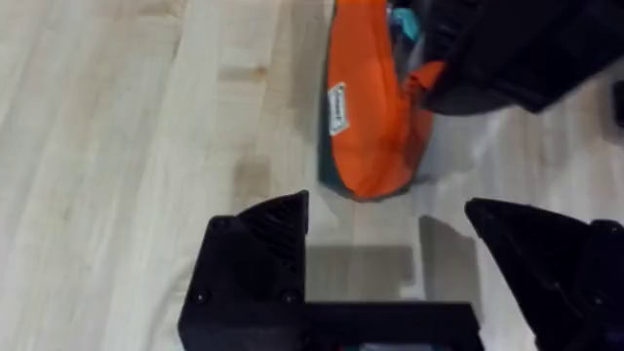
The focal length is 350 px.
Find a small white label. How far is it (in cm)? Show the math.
Pixel: (338, 122)
Opposite edges: (337, 85), (339, 133)
Size in the image = √((339 − 337)² + (133 − 85)²) = 48 px
True size ≈ 3.7 cm
Distance = focal length × true size ÷ size in the image = 350 × 3.7 ÷ 48 = 27.0 cm
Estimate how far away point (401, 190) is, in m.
0.30
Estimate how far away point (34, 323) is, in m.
0.27
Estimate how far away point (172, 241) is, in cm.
29.0
